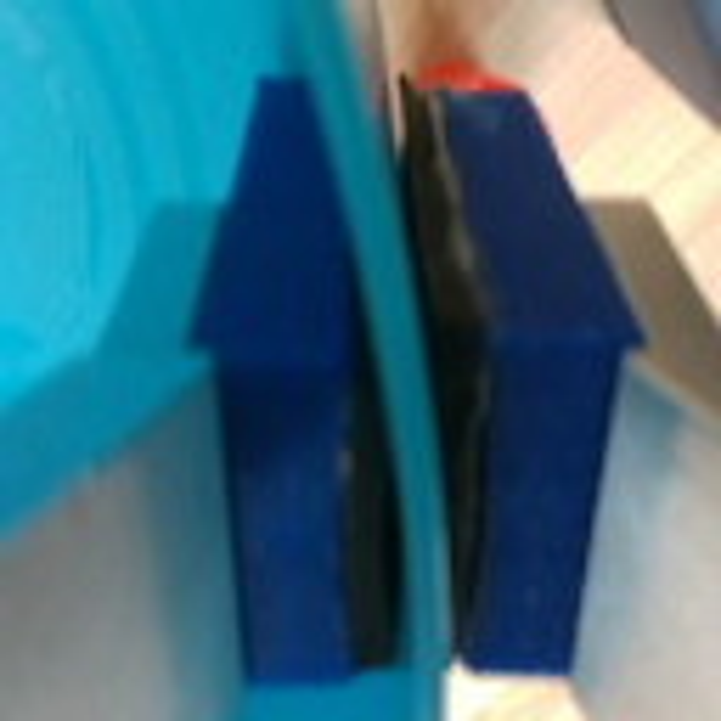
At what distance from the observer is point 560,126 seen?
0.379 meters

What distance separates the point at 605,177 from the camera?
38.8 cm

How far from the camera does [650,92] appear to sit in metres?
0.375

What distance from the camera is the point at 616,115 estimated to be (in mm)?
378

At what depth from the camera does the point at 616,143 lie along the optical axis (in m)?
0.383

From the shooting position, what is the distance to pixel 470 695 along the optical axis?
496 mm
